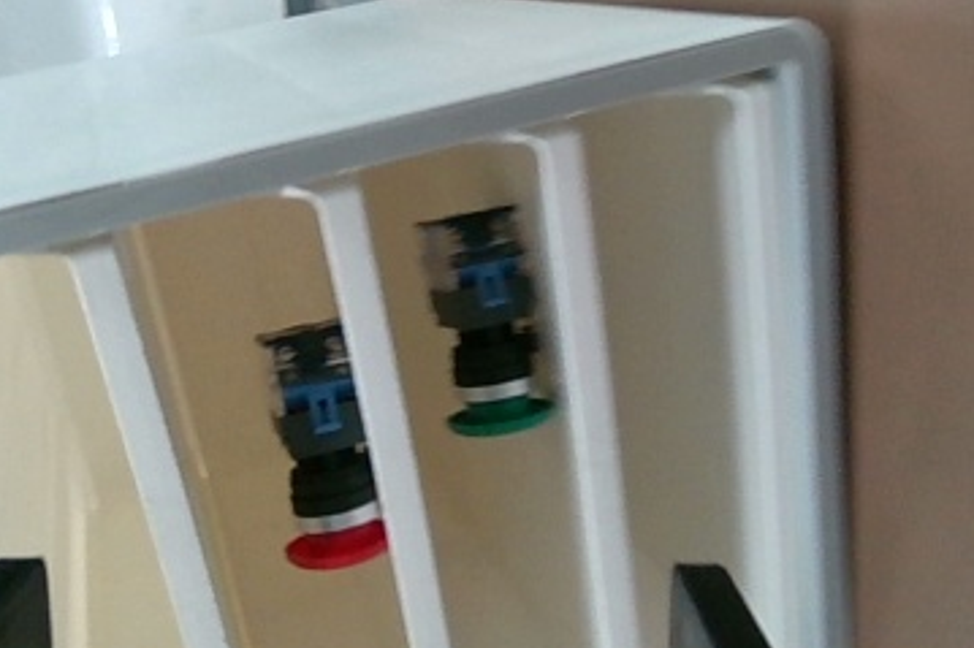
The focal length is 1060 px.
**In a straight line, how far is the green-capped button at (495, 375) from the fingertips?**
About 20.5 centimetres.

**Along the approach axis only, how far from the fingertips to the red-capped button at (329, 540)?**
About 17.4 centimetres along the axis.

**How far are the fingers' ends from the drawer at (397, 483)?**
It measures 14.1 centimetres.

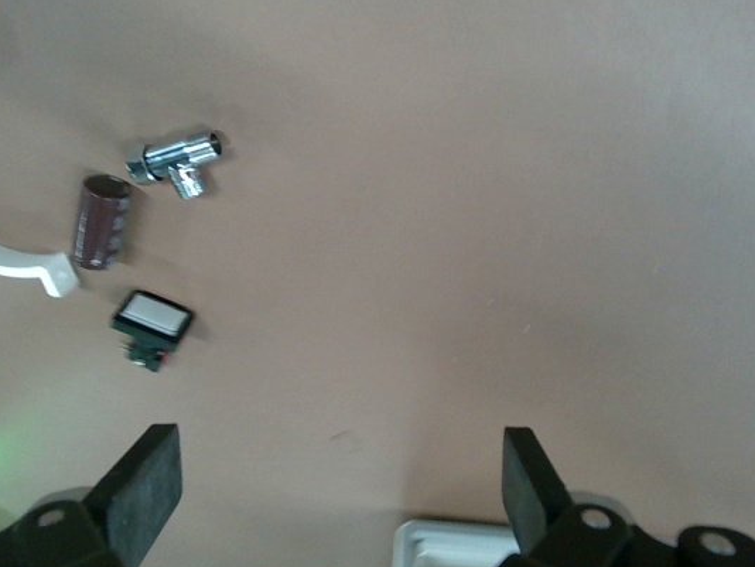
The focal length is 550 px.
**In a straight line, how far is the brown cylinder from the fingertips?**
About 27.3 centimetres.

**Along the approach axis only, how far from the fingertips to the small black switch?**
About 22.8 centimetres along the axis.

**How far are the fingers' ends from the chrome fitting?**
It measures 24.2 centimetres.

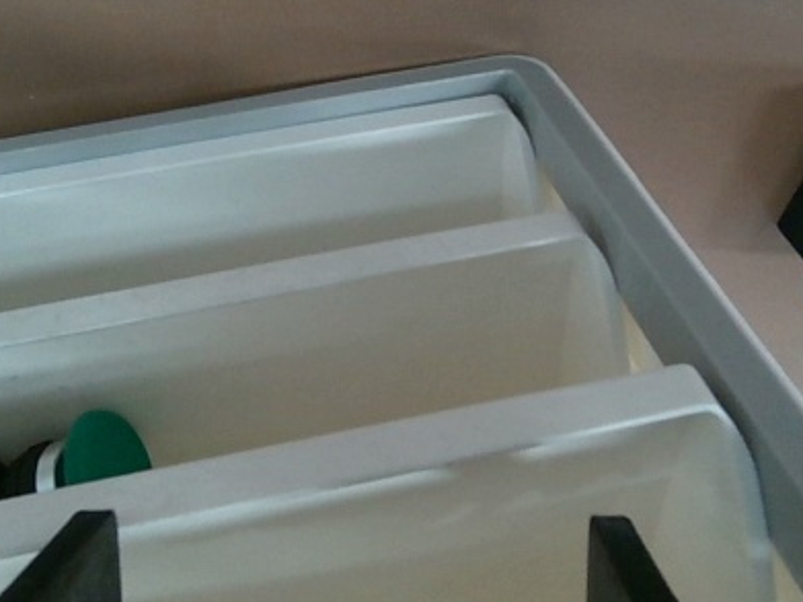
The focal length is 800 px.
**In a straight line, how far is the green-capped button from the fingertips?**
About 8.9 centimetres.

